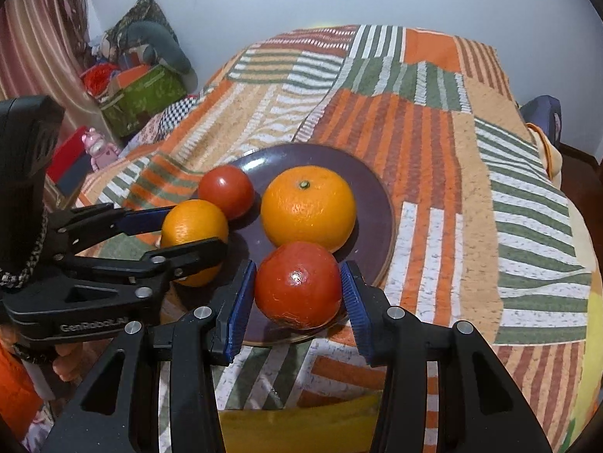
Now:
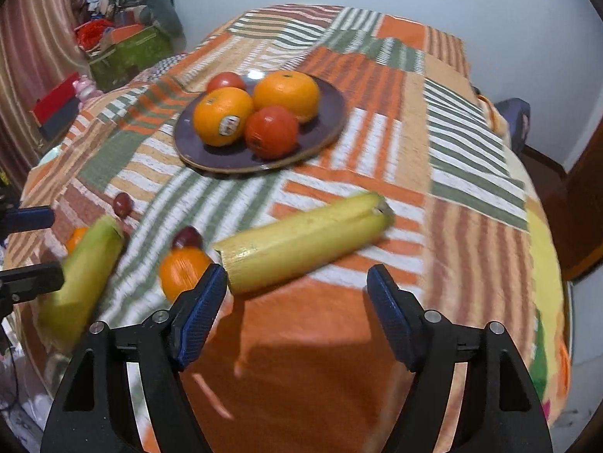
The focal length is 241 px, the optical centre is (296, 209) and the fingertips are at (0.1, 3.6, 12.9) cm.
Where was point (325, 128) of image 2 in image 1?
[368, 251]
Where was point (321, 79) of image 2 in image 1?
[352, 154]
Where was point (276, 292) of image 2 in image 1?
out of view
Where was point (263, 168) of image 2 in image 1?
[291, 340]
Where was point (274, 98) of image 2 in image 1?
[293, 227]
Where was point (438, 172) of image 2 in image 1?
[508, 312]
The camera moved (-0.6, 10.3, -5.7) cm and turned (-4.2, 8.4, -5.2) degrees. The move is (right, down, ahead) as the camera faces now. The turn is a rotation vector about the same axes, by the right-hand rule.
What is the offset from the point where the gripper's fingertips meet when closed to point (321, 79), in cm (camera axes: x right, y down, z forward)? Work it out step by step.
Same point in image 1: (352, 154)
Lens distortion: too large to triangulate
Depth ≈ 27.2 cm
Right of the camera ≈ 3.2 cm
Down from the camera ≈ -16.4 cm
Offset = (right, down, depth) - fingertips = (3.2, -16.4, 27.2) - (0.1, 3.6, 12.9) = (3.1, -20.0, 14.3) cm
If I closed now, would that point be between the fingertips? no
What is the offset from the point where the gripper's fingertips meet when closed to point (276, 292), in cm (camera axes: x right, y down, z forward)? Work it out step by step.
Same point in image 1: out of view, so can't triangulate
Depth ≈ 13.9 cm
Right of the camera ≈ -1.2 cm
Down from the camera ≈ 5.0 cm
Offset = (right, down, depth) - fingertips = (-1.2, 5.0, 13.9) - (0.1, 3.6, 12.9) = (-1.3, 1.4, 1.0) cm
If I closed now, would that point be between the fingertips? maybe
